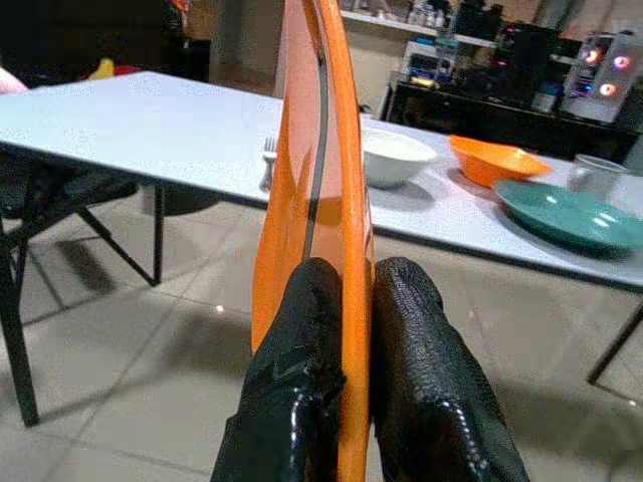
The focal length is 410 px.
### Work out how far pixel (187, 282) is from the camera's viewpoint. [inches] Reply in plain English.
Measured from the camera, pixel (187, 282) is 51.2 in away.

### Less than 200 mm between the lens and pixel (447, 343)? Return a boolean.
True

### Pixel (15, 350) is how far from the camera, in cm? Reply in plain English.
Pixel (15, 350) lies at roughly 80.8 cm from the camera.

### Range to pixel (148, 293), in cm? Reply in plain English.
Pixel (148, 293) has a depth from the camera of 121.8 cm.

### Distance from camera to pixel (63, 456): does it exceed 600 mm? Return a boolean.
True

